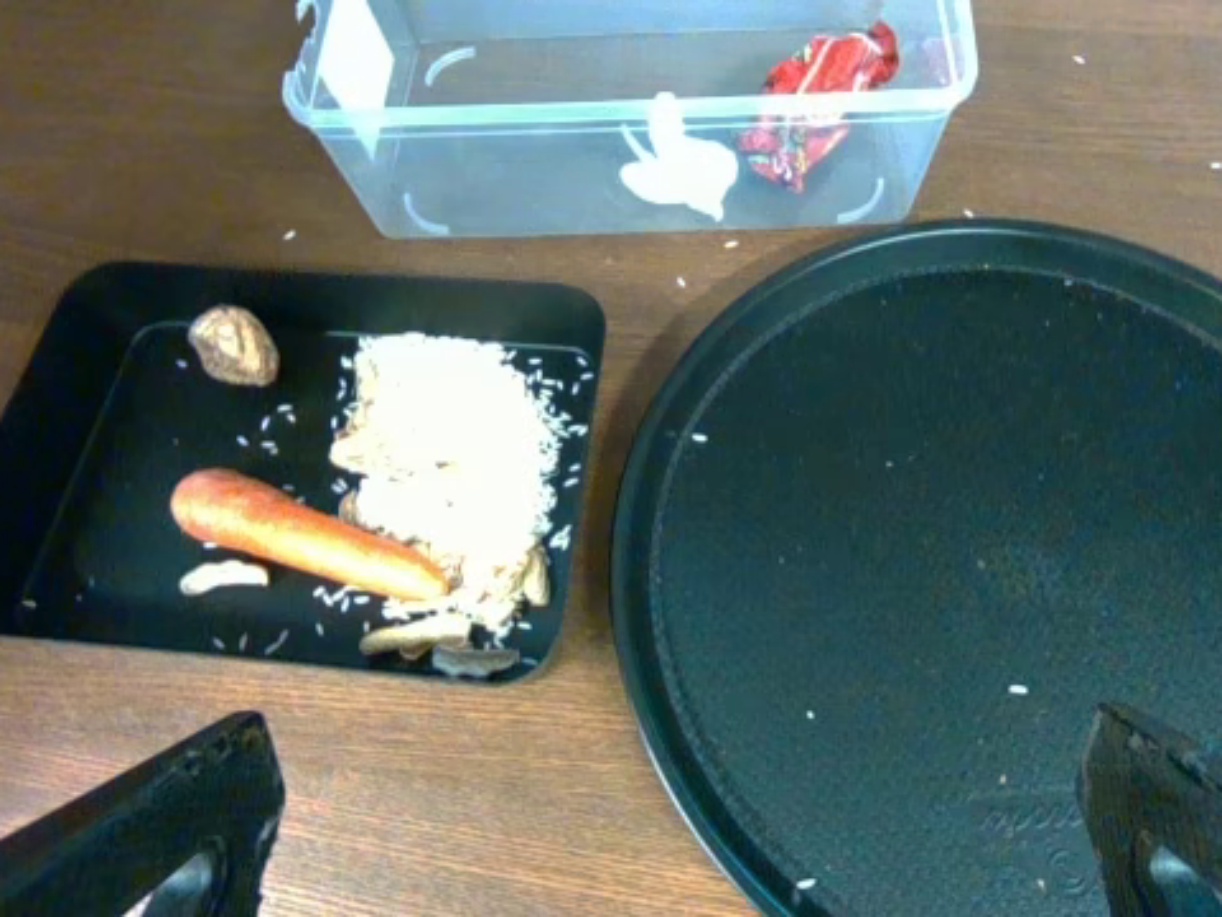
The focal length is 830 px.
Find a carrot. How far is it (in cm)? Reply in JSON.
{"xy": [240, 513], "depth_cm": 35.1}
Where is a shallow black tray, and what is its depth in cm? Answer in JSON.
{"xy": [64, 556], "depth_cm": 38.2}
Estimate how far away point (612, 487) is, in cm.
39.0
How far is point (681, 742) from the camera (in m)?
0.334
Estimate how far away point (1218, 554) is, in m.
0.366
